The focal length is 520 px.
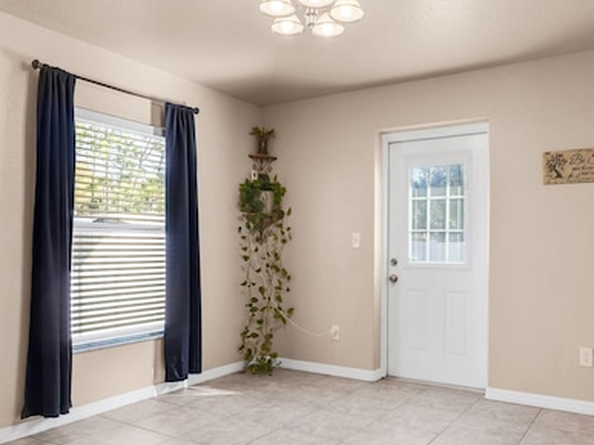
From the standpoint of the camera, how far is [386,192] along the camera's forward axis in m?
4.63

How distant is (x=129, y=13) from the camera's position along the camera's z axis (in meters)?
3.28

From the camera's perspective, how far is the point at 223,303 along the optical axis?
4.75 meters

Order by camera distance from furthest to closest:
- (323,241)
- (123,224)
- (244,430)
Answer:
(323,241)
(123,224)
(244,430)

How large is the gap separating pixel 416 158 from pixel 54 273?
2.92 m

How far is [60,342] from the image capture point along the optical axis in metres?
3.36

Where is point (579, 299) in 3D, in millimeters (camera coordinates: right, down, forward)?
(1988, 545, 3493)

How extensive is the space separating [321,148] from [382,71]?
100 cm

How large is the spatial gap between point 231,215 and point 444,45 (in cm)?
237

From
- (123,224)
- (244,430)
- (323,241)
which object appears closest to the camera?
(244,430)

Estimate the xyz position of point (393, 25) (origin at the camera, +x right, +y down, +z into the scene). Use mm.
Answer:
(612, -1228, 3299)

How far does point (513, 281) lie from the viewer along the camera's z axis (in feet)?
12.4

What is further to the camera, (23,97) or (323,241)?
(323,241)

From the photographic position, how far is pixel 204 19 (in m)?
3.33

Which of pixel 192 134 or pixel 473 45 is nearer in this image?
pixel 473 45

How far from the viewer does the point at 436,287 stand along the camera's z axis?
4.31 metres

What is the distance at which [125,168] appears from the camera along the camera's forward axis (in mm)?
3992

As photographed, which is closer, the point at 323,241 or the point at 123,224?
the point at 123,224

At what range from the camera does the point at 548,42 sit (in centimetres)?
345

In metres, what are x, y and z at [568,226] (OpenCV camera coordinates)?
(1.93, 0.03, 3.56)

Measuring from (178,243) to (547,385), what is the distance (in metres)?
2.98

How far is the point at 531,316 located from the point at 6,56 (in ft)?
12.7

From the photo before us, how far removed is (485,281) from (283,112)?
8.20ft
